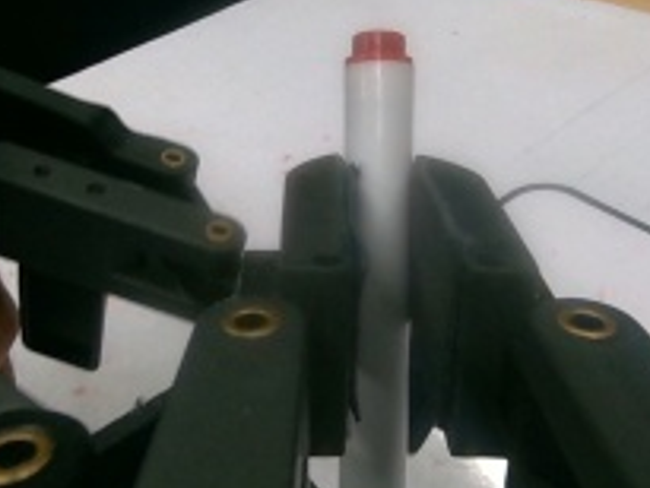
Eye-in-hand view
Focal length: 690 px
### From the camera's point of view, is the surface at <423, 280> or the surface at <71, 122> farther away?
The surface at <71, 122> is the farther one.

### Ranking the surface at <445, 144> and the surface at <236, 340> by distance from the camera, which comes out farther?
It would be the surface at <445, 144>.

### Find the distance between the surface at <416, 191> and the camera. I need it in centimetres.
About 9.2 cm from the camera.

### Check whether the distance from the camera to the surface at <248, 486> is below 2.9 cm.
No.

